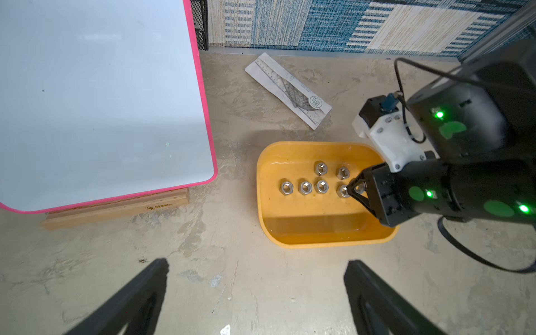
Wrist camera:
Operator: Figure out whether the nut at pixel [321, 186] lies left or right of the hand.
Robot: right
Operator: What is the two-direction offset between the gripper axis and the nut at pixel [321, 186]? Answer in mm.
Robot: right: 121 mm and down: 121 mm
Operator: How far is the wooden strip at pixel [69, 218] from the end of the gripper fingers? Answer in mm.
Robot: 306 mm
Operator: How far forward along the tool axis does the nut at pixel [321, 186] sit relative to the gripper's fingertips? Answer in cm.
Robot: 25.4 cm
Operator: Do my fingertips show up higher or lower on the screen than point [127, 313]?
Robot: higher
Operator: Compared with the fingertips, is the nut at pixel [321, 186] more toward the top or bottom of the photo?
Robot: top
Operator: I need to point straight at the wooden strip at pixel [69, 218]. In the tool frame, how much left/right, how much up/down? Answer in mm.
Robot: left: 261 mm and down: 90 mm
